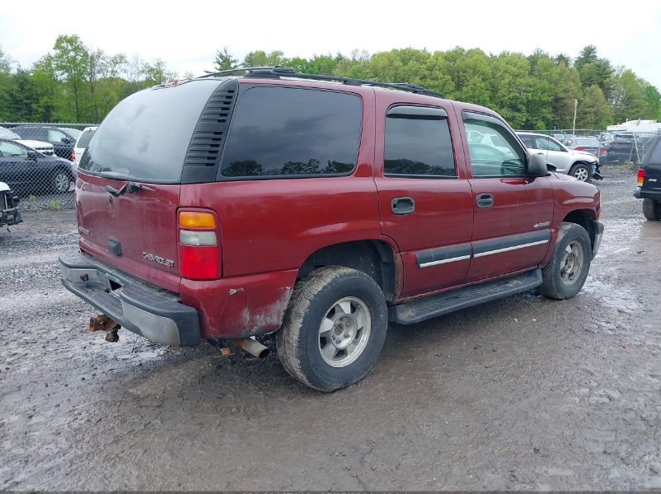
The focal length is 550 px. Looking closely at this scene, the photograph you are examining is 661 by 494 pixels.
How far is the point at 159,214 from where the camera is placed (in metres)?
3.14

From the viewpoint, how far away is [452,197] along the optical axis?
13.7 feet

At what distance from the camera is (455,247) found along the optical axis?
13.9 feet

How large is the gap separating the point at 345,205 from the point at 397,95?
1.10 metres

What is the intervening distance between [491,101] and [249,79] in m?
71.0

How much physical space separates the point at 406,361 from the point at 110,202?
238cm

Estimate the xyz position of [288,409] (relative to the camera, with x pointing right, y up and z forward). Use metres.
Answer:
(-0.26, -1.01, 3.44)

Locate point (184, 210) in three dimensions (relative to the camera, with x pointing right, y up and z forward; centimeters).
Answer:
(-79, 20, 299)

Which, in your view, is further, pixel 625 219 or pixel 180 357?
pixel 625 219

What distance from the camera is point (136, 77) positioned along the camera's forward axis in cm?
6177

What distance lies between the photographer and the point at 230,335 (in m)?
3.15

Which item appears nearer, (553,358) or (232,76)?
(232,76)

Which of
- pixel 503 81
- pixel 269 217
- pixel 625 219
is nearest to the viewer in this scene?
pixel 269 217

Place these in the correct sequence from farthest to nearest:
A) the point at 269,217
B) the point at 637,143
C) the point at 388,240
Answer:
1. the point at 637,143
2. the point at 388,240
3. the point at 269,217

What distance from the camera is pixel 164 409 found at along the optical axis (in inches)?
136

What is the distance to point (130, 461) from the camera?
291cm

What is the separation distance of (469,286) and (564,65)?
81.8 meters

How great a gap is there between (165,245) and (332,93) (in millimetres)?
1481

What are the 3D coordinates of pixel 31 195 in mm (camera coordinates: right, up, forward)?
(-7090, 1224, 13136)

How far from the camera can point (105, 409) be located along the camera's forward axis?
11.3 ft

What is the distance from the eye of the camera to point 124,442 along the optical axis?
10.1ft

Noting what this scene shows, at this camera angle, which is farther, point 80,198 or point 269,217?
point 80,198

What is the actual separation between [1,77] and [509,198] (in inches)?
2310
